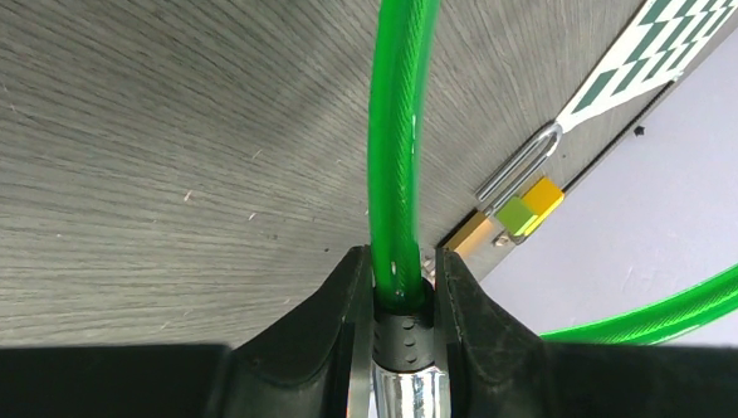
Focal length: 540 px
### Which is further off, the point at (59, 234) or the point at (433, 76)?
As for the point at (59, 234) and the point at (433, 76), the farther away is the point at (433, 76).

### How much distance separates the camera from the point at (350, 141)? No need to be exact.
The point at (350, 141) lies at roughly 193 millimeters from the camera.

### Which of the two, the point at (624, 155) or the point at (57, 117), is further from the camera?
Ranking the point at (624, 155) and the point at (57, 117) by depth, the farther comes out as the point at (624, 155).

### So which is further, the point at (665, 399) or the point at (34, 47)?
Measured from the camera, the farther of the point at (665, 399) and the point at (34, 47) is the point at (34, 47).

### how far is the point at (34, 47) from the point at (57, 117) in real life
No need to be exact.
The vector from the point at (57, 117) to the point at (34, 47) has a length of 17 millimeters.

